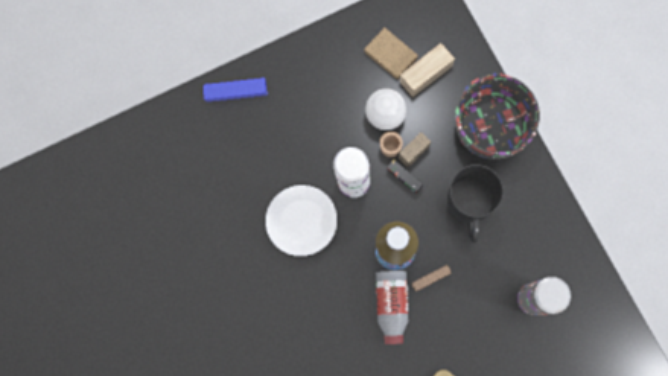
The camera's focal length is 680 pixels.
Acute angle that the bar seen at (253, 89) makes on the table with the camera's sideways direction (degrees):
6 deg
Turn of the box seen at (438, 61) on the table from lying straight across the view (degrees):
38 deg
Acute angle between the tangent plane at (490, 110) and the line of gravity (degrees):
90 deg
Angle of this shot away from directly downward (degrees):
12 deg
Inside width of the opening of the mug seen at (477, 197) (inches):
3.3 inches
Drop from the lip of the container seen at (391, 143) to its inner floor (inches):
1.1 inches
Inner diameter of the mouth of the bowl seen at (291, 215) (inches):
4.5 inches
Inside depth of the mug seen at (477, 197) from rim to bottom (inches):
3.1 inches
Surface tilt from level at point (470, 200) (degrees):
0 deg
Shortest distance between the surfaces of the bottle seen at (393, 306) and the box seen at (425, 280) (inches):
0.4 inches
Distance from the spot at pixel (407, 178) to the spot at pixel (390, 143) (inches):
2.9 inches
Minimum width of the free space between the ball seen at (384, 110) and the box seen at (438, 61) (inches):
1.0 inches
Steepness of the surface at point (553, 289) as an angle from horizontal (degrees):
1 deg
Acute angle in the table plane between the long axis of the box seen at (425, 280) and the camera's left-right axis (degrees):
26 deg
